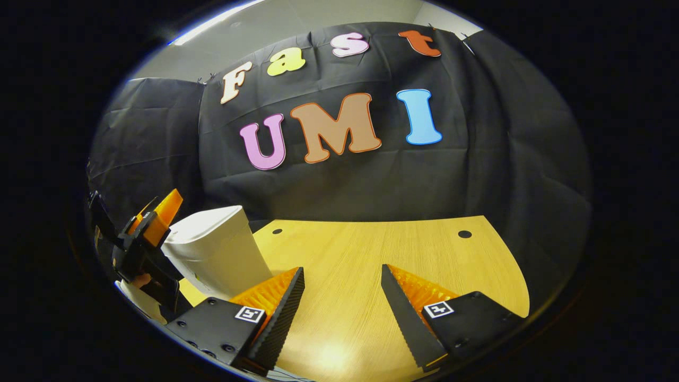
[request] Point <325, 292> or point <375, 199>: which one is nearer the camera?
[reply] Point <325, 292>.
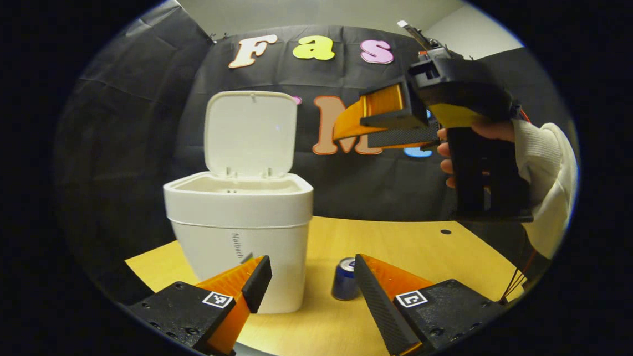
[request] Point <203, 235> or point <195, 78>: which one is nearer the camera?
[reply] Point <203, 235>.
